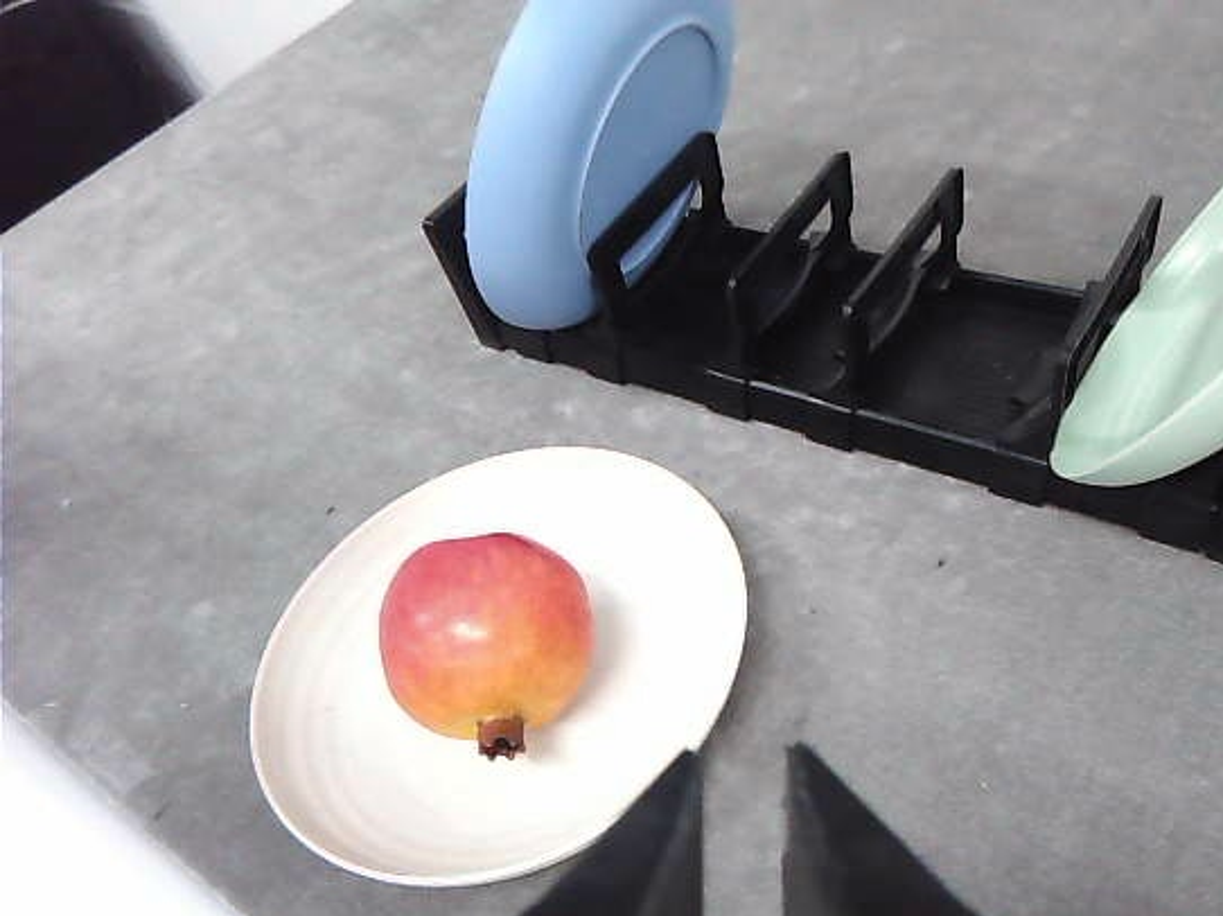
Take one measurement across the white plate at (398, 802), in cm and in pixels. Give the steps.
True size: about 20.1 cm
Edges: (302, 840), (691, 489)
Apparent size = sqrt((691 - 302)^2 + (840 - 489)^2) = 524 px
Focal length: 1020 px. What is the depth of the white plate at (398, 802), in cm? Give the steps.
Depth = focal length * true size / apparent size = 1020 * 20.1 / 524 = 39.1 cm
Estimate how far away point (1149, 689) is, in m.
0.37
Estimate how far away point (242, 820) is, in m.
0.40
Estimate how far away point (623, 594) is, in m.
0.43
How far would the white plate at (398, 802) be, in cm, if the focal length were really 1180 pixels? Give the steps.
Depth = focal length * true size / apparent size = 1180 * 20.1 / 524 = 45.3 cm
